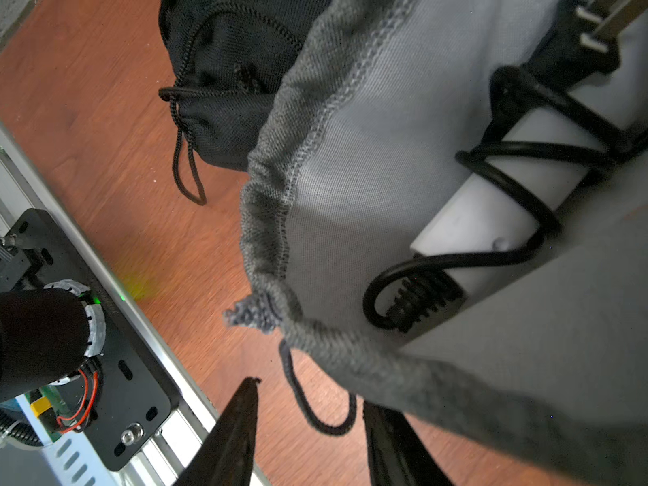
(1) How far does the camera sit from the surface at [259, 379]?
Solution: approx. 7.2 inches
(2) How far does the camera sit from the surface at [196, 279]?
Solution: approx. 7.7 inches
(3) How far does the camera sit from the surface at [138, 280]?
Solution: approx. 7.9 inches
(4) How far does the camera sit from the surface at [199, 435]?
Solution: approx. 7.5 inches
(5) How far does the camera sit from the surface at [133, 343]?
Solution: approx. 7.7 inches
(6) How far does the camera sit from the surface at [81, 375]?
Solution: approx. 7.6 inches
